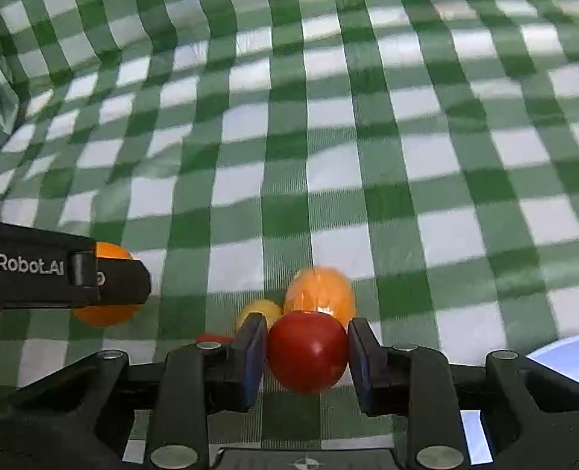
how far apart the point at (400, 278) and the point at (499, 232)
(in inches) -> around 2.4 in
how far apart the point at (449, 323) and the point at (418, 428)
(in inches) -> around 6.2 in
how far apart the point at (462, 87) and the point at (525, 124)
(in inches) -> around 2.3 in
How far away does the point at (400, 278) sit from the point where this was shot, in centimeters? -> around 23.0 cm
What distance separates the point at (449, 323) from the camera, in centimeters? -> around 21.0 cm
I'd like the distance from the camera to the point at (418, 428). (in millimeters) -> around 66 mm
